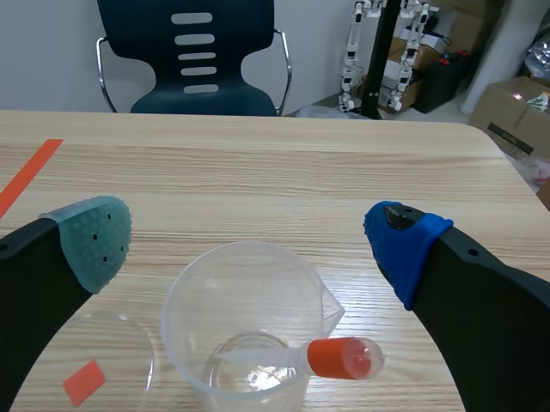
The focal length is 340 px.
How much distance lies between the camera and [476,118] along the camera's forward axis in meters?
1.830

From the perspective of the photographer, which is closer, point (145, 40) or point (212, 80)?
point (145, 40)

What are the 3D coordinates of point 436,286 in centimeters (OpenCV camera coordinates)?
(4.1, 2.2, 8.9)

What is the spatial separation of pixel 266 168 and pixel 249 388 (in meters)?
0.224

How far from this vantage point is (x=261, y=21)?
946mm

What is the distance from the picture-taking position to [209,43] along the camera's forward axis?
986 millimetres

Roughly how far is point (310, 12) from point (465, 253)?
1.583 meters

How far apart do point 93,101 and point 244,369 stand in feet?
3.629

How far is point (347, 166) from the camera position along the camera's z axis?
1.246 feet

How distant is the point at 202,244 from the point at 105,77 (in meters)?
0.976

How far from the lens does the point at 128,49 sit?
0.917 meters

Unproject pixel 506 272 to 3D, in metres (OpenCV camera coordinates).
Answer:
(0.046, 0.014, 0.068)

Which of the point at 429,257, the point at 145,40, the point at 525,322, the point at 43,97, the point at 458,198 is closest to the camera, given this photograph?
the point at 525,322

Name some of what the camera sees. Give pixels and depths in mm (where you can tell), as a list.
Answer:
- dropper (331, 357)
- petri dish (104, 370): 217 mm
- beaker (216, 293)

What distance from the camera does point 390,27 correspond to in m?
1.531

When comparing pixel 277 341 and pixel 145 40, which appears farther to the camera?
pixel 145 40

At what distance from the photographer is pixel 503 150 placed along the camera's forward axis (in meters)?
1.735

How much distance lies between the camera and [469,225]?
0.324m
